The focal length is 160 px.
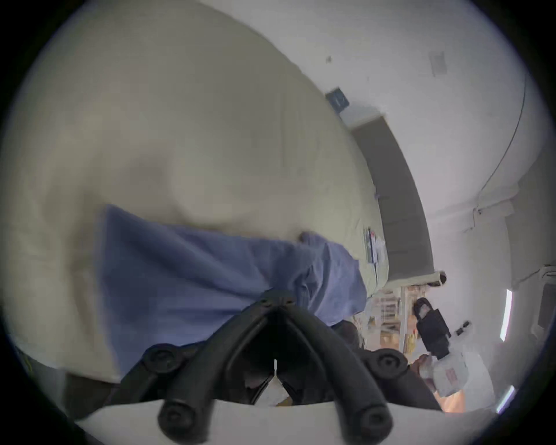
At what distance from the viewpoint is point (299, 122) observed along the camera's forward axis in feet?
1.21

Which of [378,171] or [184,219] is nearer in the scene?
[184,219]

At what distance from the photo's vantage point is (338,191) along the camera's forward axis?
1.491ft

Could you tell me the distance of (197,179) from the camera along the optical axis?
0.15m

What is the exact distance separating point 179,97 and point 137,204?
140 mm

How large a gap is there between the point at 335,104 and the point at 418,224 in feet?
3.19

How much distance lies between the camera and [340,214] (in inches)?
16.83

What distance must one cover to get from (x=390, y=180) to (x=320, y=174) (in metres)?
0.76

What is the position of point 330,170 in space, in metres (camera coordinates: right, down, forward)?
(0.151, -0.152, 0.445)

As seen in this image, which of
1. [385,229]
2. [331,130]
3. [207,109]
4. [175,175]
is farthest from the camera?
[385,229]

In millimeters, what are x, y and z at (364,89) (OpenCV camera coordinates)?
(593, -926, 782)

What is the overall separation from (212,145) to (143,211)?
10.7 cm

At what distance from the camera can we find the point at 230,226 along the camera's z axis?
0.17 metres

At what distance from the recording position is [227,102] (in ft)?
0.64

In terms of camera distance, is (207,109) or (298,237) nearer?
(207,109)

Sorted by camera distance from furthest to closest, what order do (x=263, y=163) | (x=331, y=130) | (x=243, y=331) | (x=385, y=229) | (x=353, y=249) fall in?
(x=385, y=229) > (x=331, y=130) > (x=353, y=249) > (x=263, y=163) > (x=243, y=331)

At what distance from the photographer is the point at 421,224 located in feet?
2.24

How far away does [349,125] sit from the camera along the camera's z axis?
3.624 ft

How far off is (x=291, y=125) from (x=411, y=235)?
33.57 inches

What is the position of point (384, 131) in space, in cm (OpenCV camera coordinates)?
(76.4, -66.3, 90.3)

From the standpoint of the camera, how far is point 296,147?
319 millimetres

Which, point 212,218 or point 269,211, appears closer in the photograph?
point 212,218

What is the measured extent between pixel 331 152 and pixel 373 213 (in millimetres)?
471
